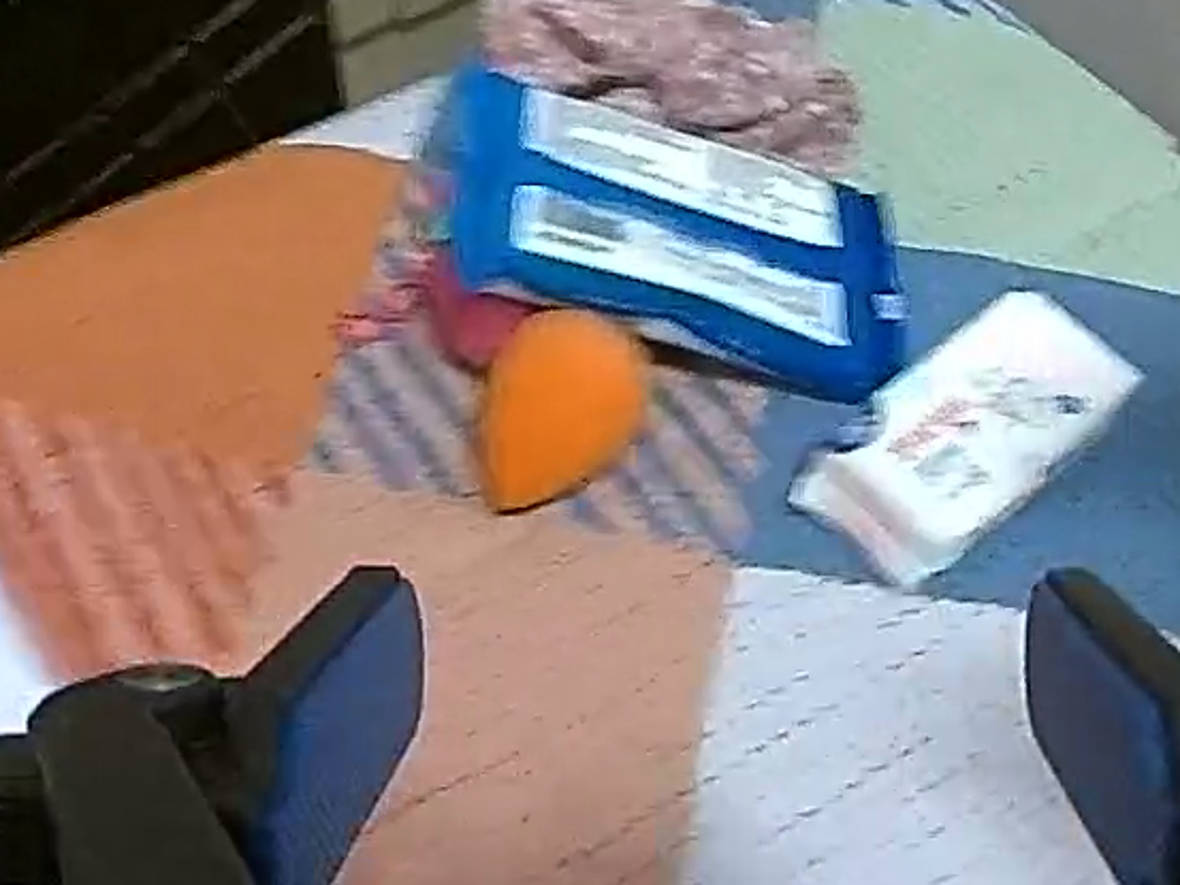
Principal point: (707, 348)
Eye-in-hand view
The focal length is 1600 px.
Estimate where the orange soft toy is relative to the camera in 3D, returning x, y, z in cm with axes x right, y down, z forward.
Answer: (-3.6, 4.3, 38.3)
